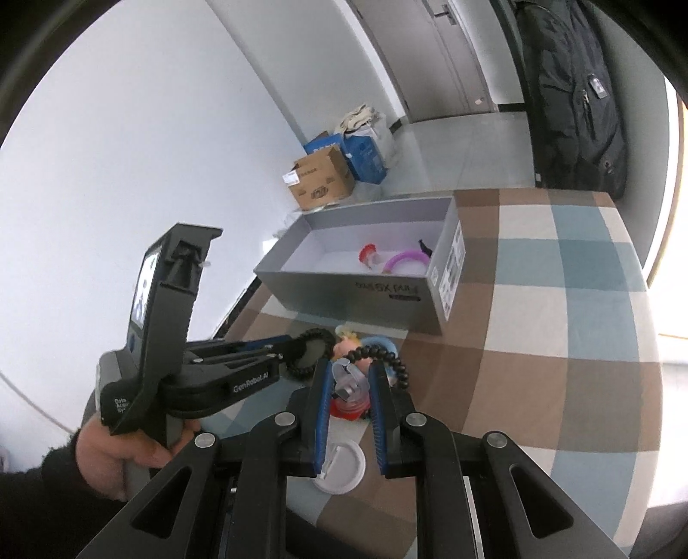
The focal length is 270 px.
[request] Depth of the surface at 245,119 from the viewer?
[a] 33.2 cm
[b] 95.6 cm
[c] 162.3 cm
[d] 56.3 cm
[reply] [b] 95.6 cm
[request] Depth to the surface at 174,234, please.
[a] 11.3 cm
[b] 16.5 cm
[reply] [a] 11.3 cm
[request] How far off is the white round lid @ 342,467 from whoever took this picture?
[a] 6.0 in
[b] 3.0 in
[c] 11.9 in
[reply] [a] 6.0 in
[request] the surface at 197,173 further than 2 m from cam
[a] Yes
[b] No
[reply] [b] No
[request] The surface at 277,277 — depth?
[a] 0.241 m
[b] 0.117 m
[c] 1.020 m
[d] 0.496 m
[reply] [a] 0.241 m
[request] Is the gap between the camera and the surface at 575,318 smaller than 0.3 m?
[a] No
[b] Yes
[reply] [b] Yes
